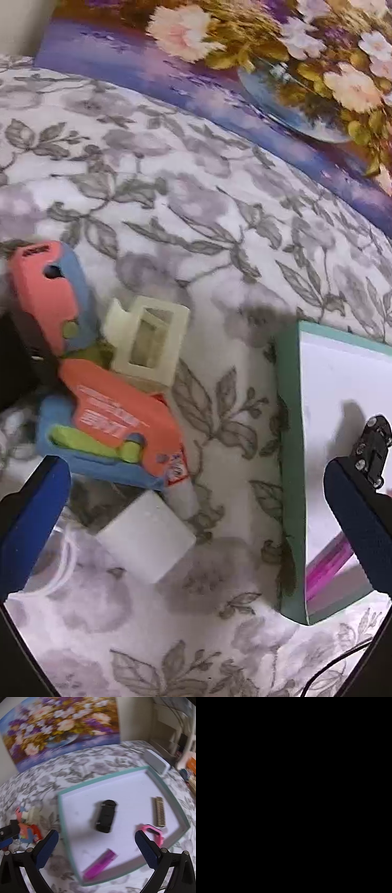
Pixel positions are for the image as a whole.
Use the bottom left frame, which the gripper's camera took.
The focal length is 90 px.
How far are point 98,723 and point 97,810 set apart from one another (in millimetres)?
378

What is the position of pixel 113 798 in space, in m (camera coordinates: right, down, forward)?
(0.039, 0.009, 0.237)

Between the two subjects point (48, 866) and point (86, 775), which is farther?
point (86, 775)

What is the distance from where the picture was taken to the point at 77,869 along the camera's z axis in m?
0.14

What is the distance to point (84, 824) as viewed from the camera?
0.21 meters

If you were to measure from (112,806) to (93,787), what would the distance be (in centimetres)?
8.9

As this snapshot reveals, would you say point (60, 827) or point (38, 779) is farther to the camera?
point (38, 779)

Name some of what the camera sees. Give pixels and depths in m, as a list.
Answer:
- teal tray [168, 793]: 0.214 m
- black car [106, 816]: 0.186 m

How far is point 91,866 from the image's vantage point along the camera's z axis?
0.491 ft

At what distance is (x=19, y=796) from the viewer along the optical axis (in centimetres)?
29.0

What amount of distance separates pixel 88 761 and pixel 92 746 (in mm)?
131

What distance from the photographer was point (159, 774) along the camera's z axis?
0.922 ft

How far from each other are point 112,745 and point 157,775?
27.6 centimetres

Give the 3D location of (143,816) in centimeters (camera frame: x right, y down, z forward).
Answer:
(11.1, 4.9, 20.3)

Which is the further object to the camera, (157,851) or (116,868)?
(116,868)

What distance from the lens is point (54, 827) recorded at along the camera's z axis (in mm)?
209

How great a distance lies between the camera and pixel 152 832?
17.2 centimetres

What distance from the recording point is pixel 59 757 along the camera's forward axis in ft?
1.28
